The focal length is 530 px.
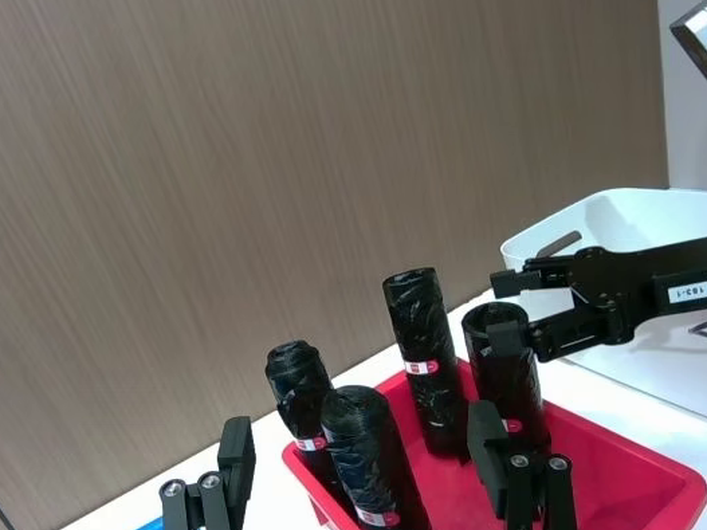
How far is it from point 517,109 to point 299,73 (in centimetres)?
30.7

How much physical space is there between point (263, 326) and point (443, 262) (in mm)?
249

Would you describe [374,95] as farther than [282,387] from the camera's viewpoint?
Yes

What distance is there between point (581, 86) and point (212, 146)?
0.527m

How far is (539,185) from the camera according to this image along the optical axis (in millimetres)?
741

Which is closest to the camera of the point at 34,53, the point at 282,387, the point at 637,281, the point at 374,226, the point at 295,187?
the point at 637,281

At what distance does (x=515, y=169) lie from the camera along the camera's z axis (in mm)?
712

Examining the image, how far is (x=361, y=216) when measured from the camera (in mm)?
617

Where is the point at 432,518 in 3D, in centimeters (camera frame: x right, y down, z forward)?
(6.2, 19.9, 41.9)

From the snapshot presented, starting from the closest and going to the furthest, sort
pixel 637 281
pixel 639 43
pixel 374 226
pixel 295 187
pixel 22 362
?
pixel 637 281 → pixel 22 362 → pixel 295 187 → pixel 374 226 → pixel 639 43

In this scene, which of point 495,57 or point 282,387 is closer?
point 282,387

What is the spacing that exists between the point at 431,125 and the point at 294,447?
403 mm

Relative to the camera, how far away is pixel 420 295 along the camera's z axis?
16.93 inches

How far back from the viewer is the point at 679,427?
1.433 feet

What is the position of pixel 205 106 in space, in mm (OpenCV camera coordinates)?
(-145, -155, 509)

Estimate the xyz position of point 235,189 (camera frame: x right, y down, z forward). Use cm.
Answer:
(-12.2, -7.8, 54.0)

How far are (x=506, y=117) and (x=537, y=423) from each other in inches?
17.59

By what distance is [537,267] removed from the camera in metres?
0.375

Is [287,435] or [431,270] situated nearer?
[431,270]

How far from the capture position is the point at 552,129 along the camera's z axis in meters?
0.729

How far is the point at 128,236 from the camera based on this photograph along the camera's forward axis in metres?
0.500

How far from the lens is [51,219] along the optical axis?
466mm

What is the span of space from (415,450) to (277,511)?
136mm
